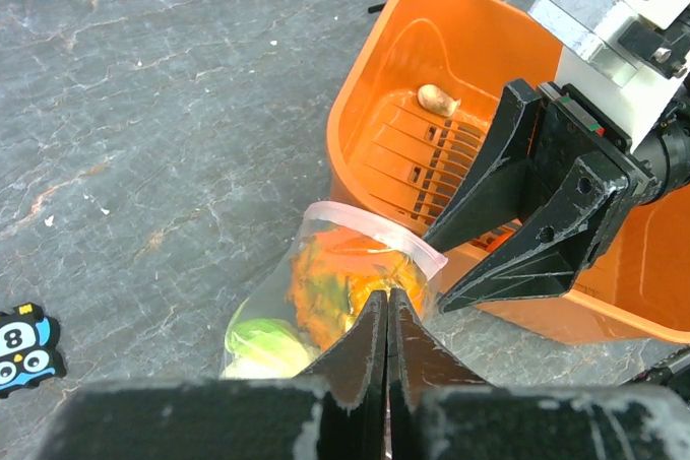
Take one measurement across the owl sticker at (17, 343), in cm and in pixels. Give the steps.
Actual size ≈ 6.6 cm
Opposite edges: (8, 314), (32, 387)
Size in pixels = √((32 - 8)² + (387 - 314)²) = 77 px
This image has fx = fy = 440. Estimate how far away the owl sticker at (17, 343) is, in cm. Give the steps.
Distance from the camera = focal length × actual size / size in pixels = 440 × 6.6 / 77 = 37.7 cm
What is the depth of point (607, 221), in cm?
21.1
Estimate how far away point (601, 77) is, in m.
0.199
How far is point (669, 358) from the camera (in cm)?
53.8
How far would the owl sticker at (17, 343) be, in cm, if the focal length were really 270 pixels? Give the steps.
Distance from the camera = focal length × actual size / size in pixels = 270 × 6.6 / 77 = 23.1 cm
